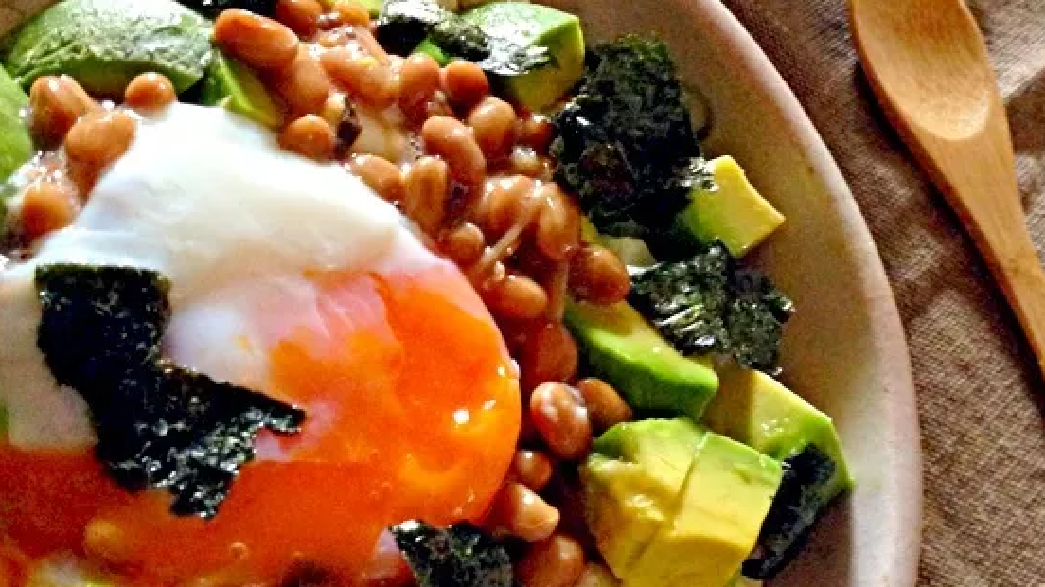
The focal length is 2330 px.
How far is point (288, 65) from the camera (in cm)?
34.0
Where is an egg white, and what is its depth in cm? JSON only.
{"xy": [205, 252], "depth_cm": 31.9}
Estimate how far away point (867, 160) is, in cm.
42.5
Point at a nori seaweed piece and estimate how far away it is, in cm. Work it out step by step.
Position in the image: (148, 387)
Edge pixels: (42, 264), (230, 487)
Apparent size = sqrt((230 - 42)^2 + (487 - 264)^2) = 292 px
Real size ≈ 3.9 cm
Distance from the camera = focal length * real size / apparent size = 2330 * 3.9 / 292 = 31.1 cm
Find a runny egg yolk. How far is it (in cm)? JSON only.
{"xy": [298, 491], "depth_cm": 31.5}
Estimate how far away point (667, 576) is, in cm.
32.8
